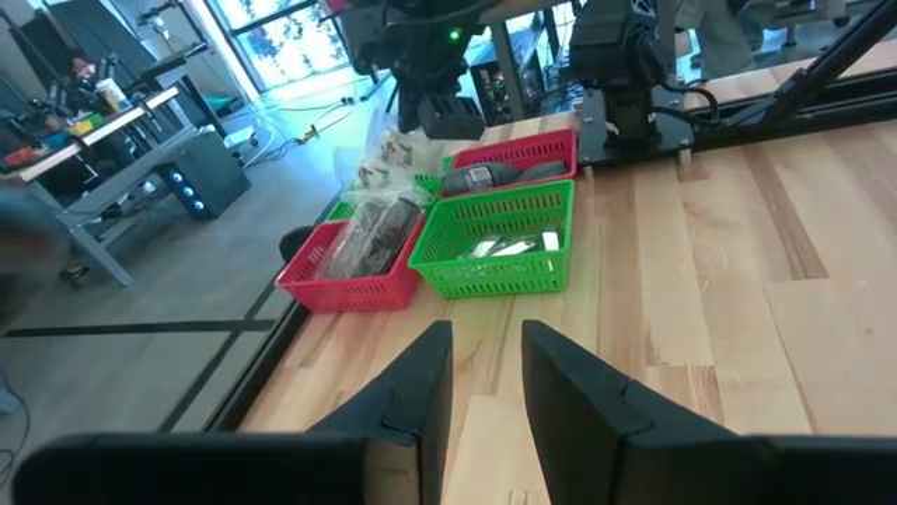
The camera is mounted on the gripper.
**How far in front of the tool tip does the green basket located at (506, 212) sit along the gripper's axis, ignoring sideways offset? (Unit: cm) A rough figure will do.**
38

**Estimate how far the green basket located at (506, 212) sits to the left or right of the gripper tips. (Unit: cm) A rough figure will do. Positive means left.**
-5

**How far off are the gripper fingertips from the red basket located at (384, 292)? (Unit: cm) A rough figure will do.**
36

